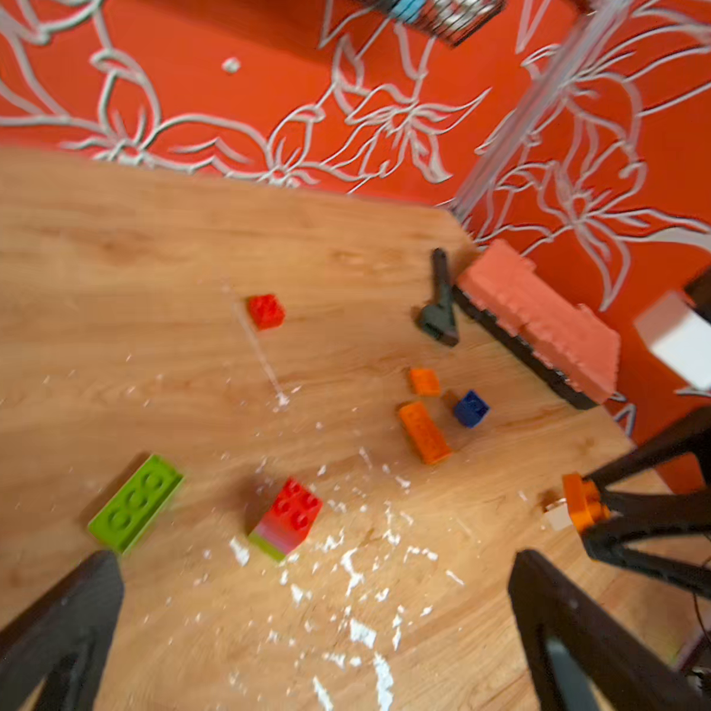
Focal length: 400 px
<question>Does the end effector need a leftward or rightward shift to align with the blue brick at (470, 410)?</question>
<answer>Right.</answer>
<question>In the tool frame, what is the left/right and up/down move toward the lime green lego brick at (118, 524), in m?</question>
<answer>Move 0.137 m left and 0.146 m down.</answer>
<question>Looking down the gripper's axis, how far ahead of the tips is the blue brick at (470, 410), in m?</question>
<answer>0.330 m or so.</answer>
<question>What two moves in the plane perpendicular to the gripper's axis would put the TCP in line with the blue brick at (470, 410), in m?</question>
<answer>It's 0.189 m right and 0.194 m down in the gripper's frame.</answer>
